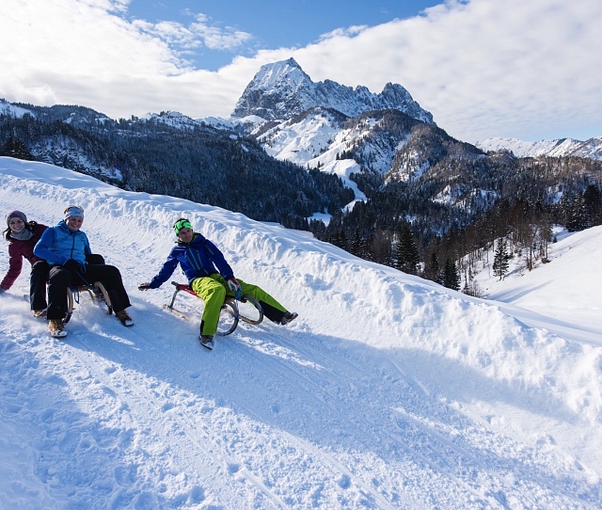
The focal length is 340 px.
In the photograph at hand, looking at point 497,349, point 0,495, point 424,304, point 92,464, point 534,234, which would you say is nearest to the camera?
point 0,495

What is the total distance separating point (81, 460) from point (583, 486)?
15.0 feet

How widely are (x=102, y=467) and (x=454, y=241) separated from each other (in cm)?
7838

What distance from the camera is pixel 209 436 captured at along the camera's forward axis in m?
3.30

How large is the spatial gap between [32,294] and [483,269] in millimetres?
73035

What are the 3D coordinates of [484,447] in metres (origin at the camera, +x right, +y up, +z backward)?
(1.98, -2.07, -3.66)

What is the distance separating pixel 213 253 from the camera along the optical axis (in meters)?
5.79

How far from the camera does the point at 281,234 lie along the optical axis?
31.6 feet

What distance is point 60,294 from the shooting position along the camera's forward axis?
4.68 meters

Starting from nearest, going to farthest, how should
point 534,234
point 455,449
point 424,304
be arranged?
point 455,449 < point 424,304 < point 534,234

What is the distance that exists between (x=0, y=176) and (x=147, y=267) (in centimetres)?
965

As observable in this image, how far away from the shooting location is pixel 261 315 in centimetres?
543

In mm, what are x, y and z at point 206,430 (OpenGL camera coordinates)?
(-936, -1737, -3363)

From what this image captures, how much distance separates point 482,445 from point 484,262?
7366 cm

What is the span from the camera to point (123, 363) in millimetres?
4203

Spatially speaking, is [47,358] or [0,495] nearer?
[0,495]

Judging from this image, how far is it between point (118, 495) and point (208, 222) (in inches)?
307

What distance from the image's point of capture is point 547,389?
4262 mm

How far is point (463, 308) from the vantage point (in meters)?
5.53

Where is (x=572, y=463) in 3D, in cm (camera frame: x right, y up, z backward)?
(278, -213, -348)

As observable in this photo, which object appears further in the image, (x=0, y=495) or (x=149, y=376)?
(x=149, y=376)

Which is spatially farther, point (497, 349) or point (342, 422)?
point (497, 349)

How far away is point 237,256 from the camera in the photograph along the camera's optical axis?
27.5 ft
